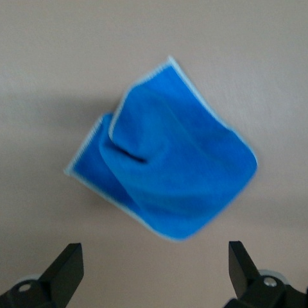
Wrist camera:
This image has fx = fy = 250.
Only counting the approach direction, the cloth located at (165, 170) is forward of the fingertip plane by 84 millimeters.
